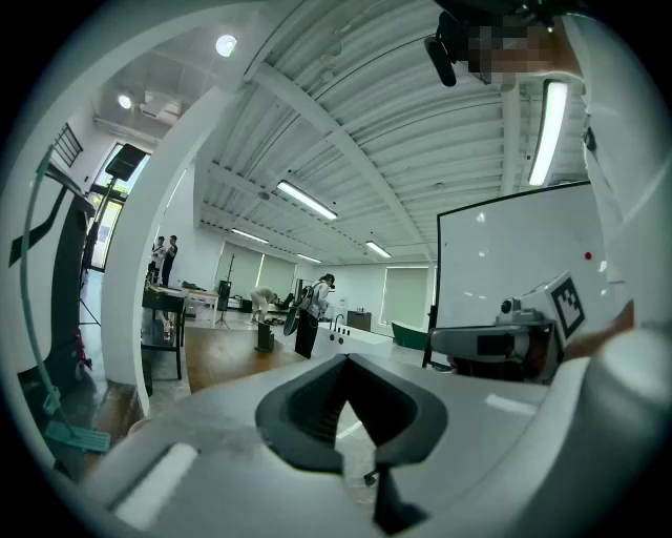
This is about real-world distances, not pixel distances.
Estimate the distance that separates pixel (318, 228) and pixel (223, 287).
around 3.55 m
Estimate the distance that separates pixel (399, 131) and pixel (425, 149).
around 0.39 m
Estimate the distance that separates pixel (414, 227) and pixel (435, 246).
around 1.23 m
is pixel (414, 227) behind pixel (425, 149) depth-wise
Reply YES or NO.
YES
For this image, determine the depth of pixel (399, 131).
around 1.32 m
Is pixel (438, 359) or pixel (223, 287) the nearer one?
pixel (438, 359)
